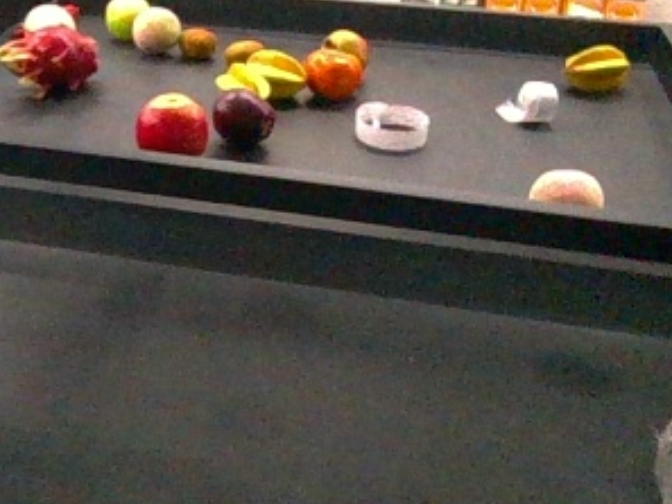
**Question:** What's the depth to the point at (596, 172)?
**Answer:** 46.5 inches, roughly.

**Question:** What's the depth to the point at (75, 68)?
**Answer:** 49.5 inches, roughly.

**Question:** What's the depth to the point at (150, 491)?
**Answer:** 26.0 inches, roughly.

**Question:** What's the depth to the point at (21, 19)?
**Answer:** 60.6 inches, roughly.

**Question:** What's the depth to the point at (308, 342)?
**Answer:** 32.8 inches, roughly.

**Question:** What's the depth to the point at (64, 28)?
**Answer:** 50.2 inches, roughly.

